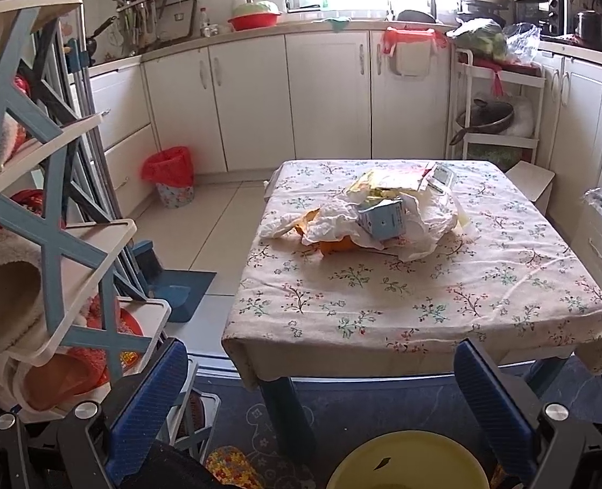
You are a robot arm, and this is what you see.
Measure the straight-line distance from the point at (531, 223) to the low table at (429, 323). Reply in plain English.

About 0.32m, straight-line.

Compute the depth of the low table at (429, 323) in camera coordinates. Reply in plain English.

That's 0.33m.

Is it the case that the point at (245, 439) lies farther from the camera than the point at (314, 122)?

no

camera to the point at (592, 368) longer than camera to the point at (323, 115)?

no

Depth of the red-lined bin at (170, 175) from the viewer? Reply in plain English.

1.47m from the camera.

